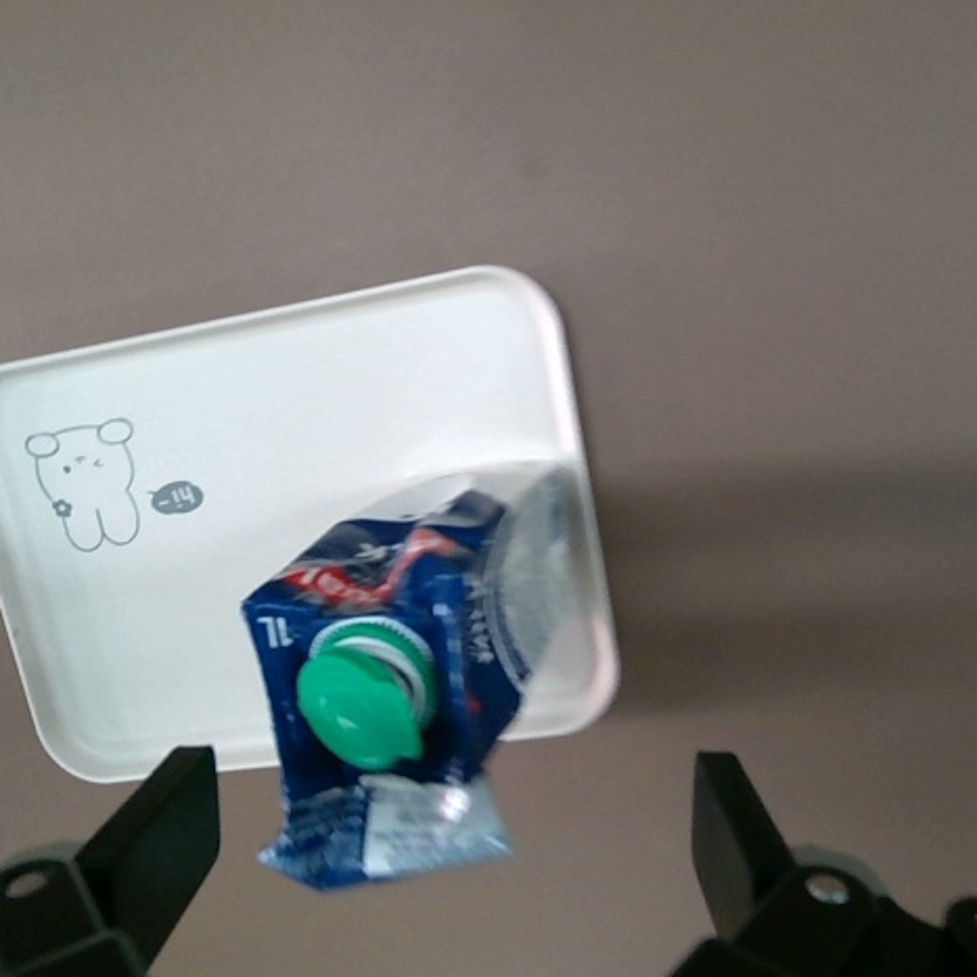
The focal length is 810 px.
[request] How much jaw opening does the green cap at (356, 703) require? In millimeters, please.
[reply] 33 millimeters.
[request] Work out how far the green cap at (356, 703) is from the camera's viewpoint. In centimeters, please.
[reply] 19.9 centimeters.
